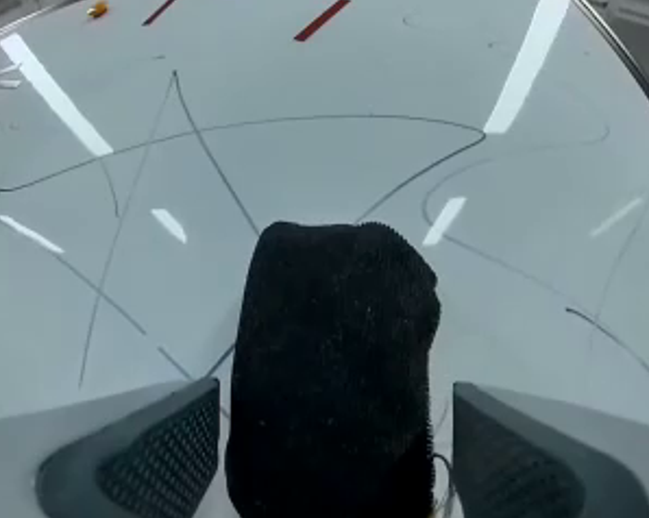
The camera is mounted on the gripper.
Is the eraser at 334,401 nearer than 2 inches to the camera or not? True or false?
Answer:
false
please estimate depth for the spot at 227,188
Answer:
approx. 7.3 inches
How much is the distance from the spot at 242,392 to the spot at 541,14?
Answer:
approx. 15.6 inches
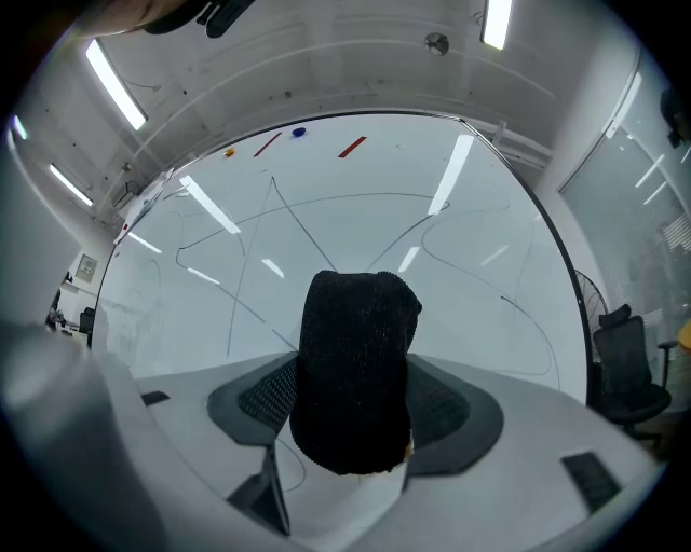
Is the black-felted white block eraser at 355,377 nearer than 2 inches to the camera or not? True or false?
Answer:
false
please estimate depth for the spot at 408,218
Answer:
approx. 6.2 inches
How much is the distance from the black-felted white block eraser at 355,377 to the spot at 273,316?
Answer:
approx. 3.4 inches
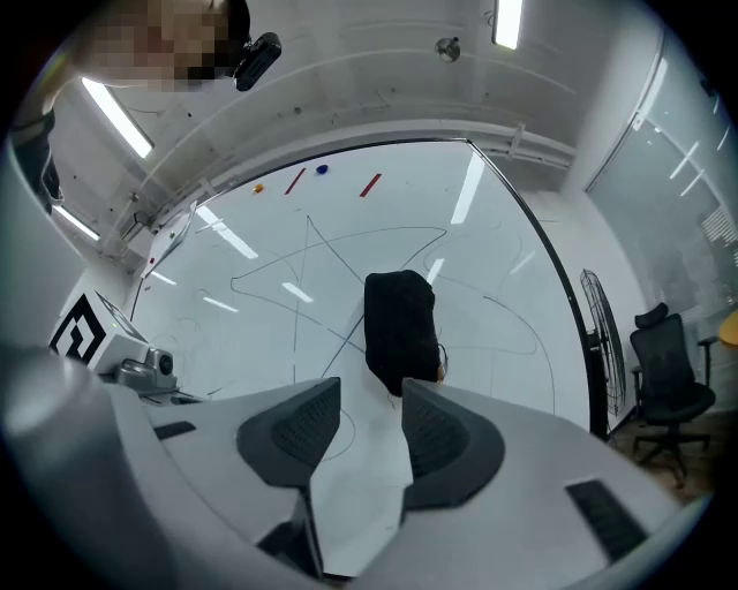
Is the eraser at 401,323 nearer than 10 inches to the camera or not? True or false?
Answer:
true
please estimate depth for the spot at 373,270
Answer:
approx. 9.4 inches
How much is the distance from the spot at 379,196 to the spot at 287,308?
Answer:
approx. 9.7 inches
